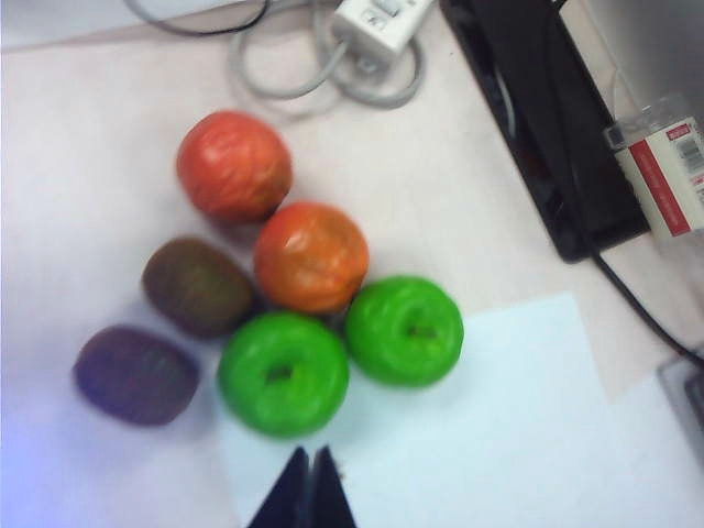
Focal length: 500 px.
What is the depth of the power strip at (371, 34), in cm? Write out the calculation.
Physical size: about 6.2 cm
Endpoints: (333, 34), (414, 34)
Size in the image = 414 - 333 = 81 px
Depth = focal length * physical size / size in the image = 500 * 6.2 / 81 = 38.3 cm
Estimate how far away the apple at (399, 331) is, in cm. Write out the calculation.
Physical size: about 7.6 cm
Endpoints: (344, 331), (462, 331)
Size in the image = 462 - 344 = 118 px
Depth = focal length * physical size / size in the image = 500 * 7.6 / 118 = 32.2 cm
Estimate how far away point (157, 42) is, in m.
0.381
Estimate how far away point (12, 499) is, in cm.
30.4
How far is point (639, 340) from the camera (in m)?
0.424
